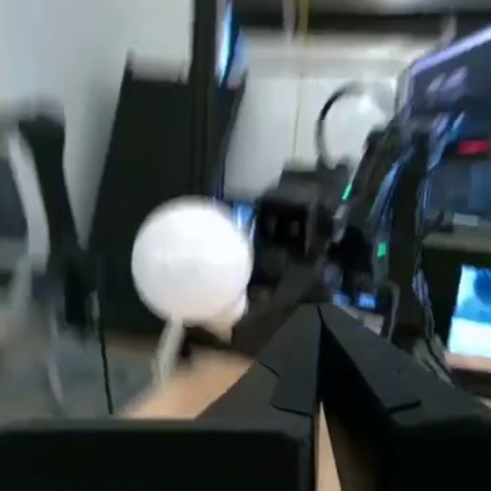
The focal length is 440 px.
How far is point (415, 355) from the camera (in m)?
0.715
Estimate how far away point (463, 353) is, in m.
0.831
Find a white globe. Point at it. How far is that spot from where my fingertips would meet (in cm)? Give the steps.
Where the fingertips would meet: at (321, 321), depth ≈ 10.9 cm
White globe: at (192, 247), depth ≈ 20.4 cm
Ahead = object depth - fingertip depth = 20.4 - 10.9 = 9.5 cm
Right of the fingertips ≈ -5.0 cm
Down from the fingertips ≈ -1.8 cm
Distance = √(ahead² + right² + down²) = √(9.5² + (-5.0)² + (-1.8)²) = 10.9 cm
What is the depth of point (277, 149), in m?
3.063
